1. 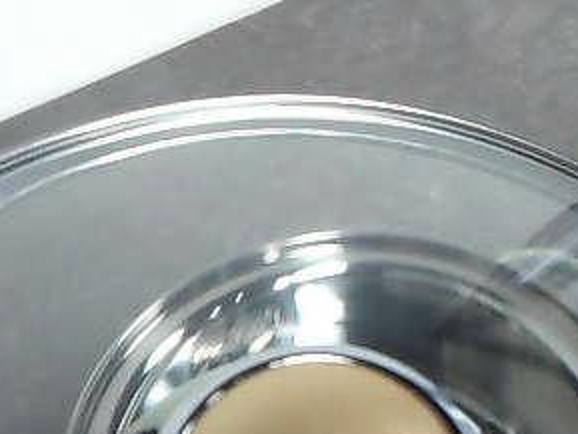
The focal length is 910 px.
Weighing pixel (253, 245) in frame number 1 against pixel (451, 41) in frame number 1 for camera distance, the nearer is pixel (253, 245) in frame number 1.
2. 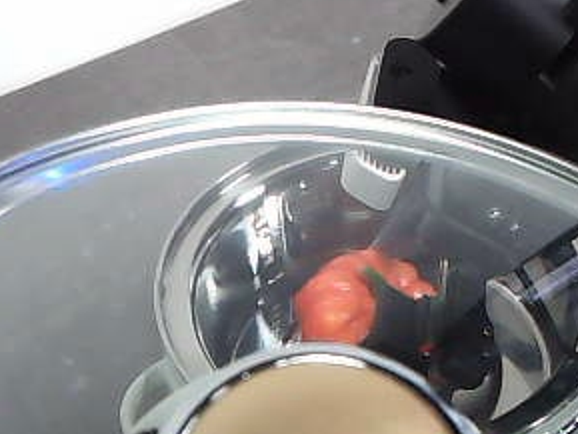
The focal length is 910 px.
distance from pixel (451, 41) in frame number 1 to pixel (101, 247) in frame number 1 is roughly 63.7 cm
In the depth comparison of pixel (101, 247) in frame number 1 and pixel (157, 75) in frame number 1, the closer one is pixel (101, 247) in frame number 1.
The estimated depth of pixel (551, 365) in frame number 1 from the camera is 19.1 cm.
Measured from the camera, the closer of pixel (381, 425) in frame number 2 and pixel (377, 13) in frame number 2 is pixel (381, 425) in frame number 2.
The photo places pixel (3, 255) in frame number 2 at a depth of 19.4 cm.
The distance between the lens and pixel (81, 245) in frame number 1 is 20.4 cm.
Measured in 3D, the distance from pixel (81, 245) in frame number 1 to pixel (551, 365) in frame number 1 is 10.6 cm.
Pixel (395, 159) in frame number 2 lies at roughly 21.7 cm from the camera.
